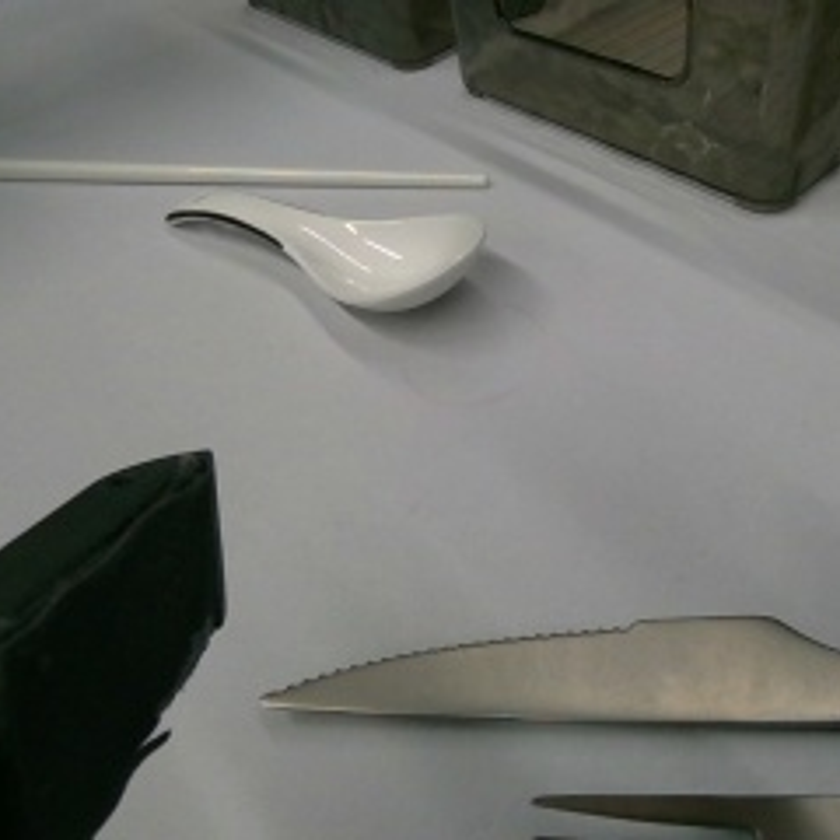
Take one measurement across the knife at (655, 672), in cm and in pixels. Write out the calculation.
Actual span: about 1.9 cm
Edges: (654, 724), (656, 622)
Span in the image = sqrt((656 - 654)^2 + (724 - 622)^2) = 102 px
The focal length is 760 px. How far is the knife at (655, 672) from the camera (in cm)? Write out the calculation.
Distance = focal length * actual span / span in the image = 760 * 1.9 / 102 = 14.2 cm
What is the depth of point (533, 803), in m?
0.129
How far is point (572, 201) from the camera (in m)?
0.245
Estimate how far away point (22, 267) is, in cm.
26.3
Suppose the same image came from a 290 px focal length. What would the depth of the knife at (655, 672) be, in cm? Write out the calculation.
Distance = focal length * actual span / span in the image = 290 * 1.9 / 102 = 5.4 cm
